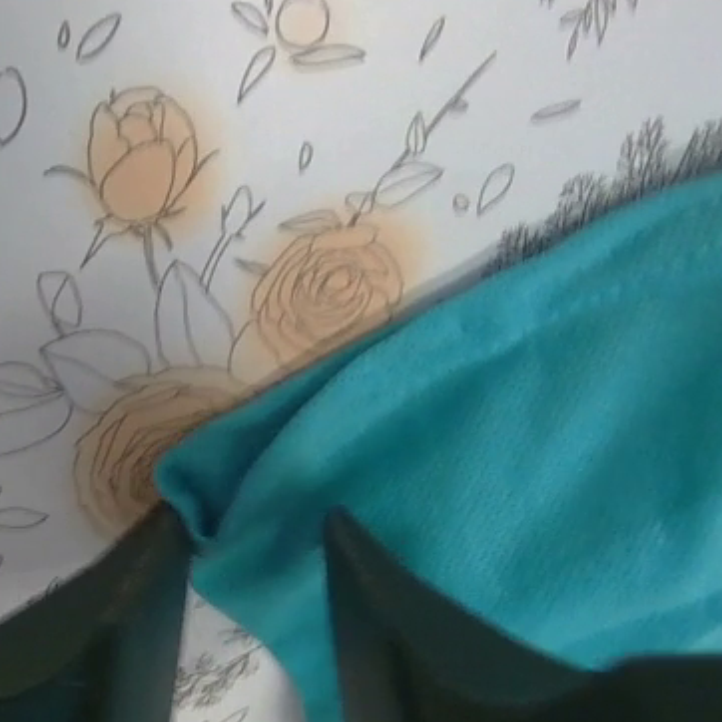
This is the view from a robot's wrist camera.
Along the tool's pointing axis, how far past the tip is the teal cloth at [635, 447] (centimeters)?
The teal cloth at [635, 447]: 1.0 centimeters.
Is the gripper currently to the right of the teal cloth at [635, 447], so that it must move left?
No.
